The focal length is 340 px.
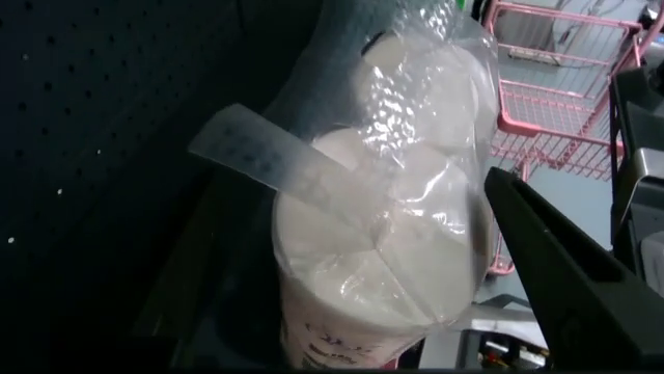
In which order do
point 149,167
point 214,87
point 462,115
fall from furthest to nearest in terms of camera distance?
1. point 214,87
2. point 149,167
3. point 462,115

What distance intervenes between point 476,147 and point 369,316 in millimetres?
80

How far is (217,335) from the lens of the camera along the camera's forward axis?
0.281m

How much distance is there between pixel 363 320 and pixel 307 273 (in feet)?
0.077

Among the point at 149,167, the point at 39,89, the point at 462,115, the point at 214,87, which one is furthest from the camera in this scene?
the point at 214,87

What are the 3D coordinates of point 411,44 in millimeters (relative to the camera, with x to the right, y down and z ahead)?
(36, -66, 151)

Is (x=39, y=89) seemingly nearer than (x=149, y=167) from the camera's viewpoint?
Yes

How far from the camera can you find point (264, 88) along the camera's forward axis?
1.591 ft

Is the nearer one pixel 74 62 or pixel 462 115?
pixel 462 115

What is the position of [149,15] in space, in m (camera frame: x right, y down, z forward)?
(-0.193, -0.191, 0.369)

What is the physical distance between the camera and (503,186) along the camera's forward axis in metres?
0.111

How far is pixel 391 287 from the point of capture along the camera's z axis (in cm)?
10.9

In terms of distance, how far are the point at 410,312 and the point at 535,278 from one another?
0.039m

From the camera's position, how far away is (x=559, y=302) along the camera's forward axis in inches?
3.30

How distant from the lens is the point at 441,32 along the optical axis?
160 mm

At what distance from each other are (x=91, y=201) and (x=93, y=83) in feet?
0.358

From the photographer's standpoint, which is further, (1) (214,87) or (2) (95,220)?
(1) (214,87)

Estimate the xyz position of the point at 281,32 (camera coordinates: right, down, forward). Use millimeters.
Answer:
(-78, -262, 562)

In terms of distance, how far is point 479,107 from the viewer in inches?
5.90

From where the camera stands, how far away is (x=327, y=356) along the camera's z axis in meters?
0.150

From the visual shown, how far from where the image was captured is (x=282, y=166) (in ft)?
0.339

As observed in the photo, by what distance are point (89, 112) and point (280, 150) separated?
11.67 inches

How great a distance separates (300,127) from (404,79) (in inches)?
1.88
